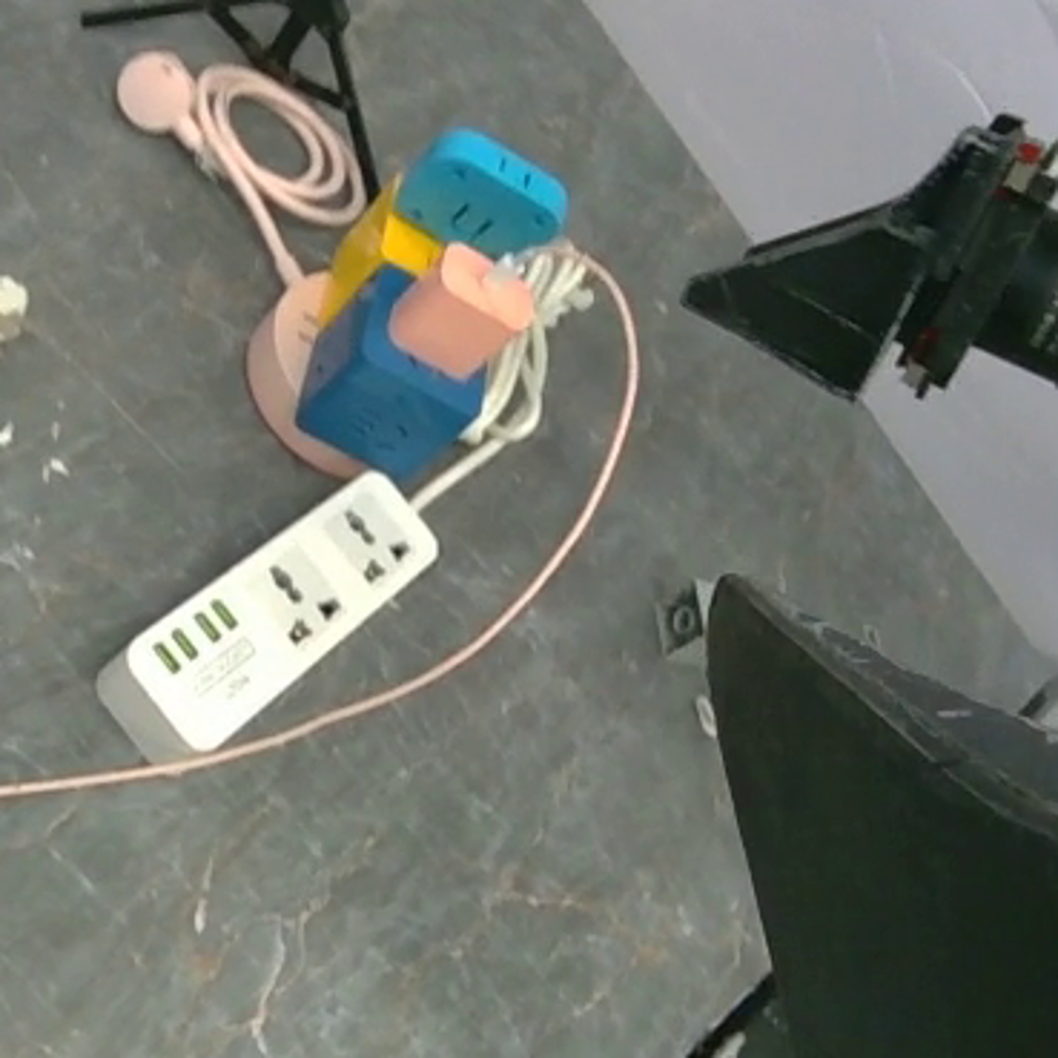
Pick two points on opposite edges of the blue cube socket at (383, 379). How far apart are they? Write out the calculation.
Real span ≈ 7.2 cm
Opposite edges: (330, 325), (449, 445)
Span in pixels = √((449 − 330)² + (445 − 325)²) = 169 px
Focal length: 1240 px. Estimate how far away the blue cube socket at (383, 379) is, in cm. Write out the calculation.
Depth = focal length × real span / span in pixels = 1240 × 7.2 / 169 = 52.8 cm
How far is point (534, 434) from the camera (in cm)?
66.1
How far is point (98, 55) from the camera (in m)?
0.633
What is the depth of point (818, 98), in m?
0.876
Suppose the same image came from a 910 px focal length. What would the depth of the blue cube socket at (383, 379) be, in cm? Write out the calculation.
Depth = focal length × real span / span in pixels = 910 × 7.2 / 169 = 38.8 cm
